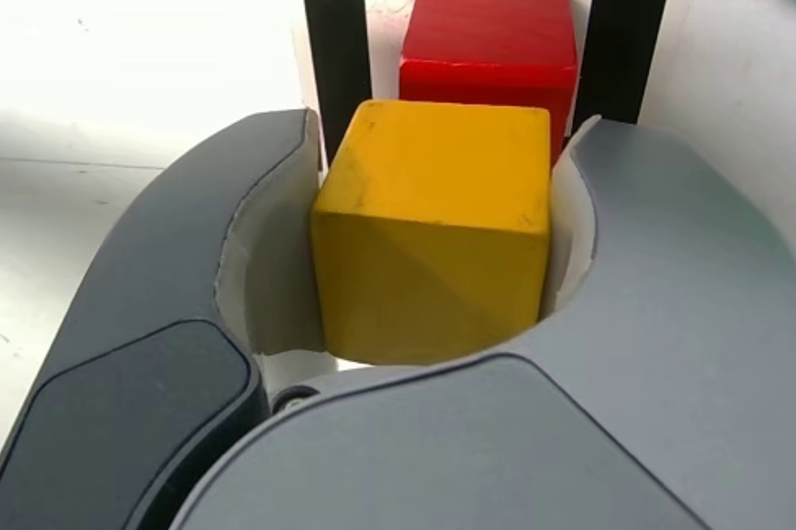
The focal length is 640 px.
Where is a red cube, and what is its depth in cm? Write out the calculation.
Position in the image: (478, 44)
Endpoints: (403, 41), (575, 81)
Apparent size = √((575 - 403)² + (81 - 41)²) = 177 px
True size ≈ 4.0 cm
Depth = focal length × true size / apparent size = 640 × 4.0 / 177 = 14.5 cm
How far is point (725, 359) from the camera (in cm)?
6.1
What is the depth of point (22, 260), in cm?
31.0
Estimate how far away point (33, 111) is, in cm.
24.2
